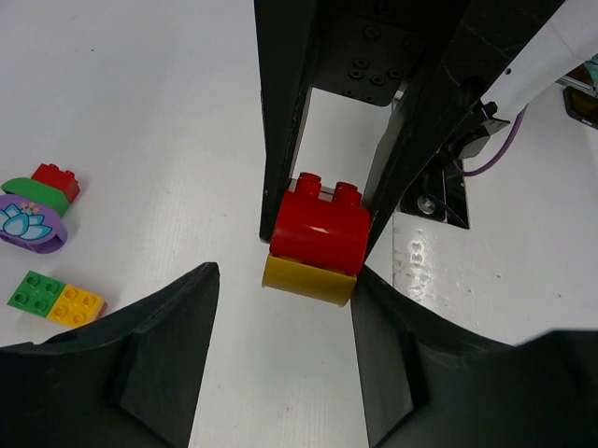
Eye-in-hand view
In a swap of the yellow brick seen at <78, 307> and the joined orange-yellow studded plastic brick seen at <290, 275>, is the joined orange-yellow studded plastic brick seen at <290, 275>'s trip across the image toward the left or right? Answer in JSON.
Answer:
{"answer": "left"}
If the picture were reflected across its vertical centre line, is the yellow brick seen at <78, 307> then to the left or right of the joined orange-yellow studded plastic brick seen at <290, 275>? Answer in JSON.
Answer:
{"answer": "right"}
